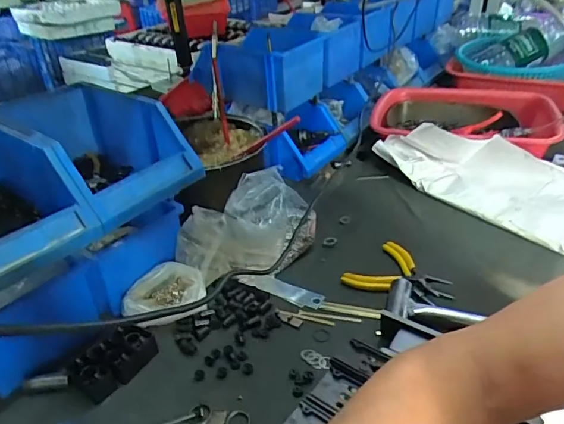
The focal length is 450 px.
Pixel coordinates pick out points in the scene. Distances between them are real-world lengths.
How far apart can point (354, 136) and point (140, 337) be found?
25.77 inches

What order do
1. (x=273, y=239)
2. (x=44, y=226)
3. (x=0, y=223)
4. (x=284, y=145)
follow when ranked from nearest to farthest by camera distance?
(x=44, y=226) → (x=0, y=223) → (x=273, y=239) → (x=284, y=145)

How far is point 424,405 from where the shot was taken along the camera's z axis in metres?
0.314

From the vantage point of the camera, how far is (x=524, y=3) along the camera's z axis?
2.251 meters

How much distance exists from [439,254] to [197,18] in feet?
5.716

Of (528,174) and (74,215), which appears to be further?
(528,174)

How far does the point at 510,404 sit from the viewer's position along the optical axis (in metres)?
0.330

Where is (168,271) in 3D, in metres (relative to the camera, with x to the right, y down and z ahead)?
(-0.155, 0.082, 0.620)

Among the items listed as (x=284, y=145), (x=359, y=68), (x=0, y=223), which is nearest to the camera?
(x=0, y=223)

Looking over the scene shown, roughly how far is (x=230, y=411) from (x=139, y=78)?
5.131ft

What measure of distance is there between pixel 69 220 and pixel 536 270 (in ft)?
2.063

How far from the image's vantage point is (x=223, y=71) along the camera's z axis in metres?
0.838

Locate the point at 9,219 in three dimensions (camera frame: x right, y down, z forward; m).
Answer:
(-0.319, 0.009, 0.530)

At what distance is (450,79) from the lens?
4.096ft

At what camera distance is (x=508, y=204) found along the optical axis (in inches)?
31.33

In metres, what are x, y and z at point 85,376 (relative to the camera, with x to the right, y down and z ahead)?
(-0.219, 0.184, 0.505)

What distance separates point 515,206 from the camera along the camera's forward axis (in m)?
0.788

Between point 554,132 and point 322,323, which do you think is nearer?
point 322,323

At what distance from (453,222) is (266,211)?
1.055ft

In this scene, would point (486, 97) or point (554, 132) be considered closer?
point (554, 132)

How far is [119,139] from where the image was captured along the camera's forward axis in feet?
2.123

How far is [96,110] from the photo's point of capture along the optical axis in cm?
64.7

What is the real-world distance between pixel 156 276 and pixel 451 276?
41.2 centimetres
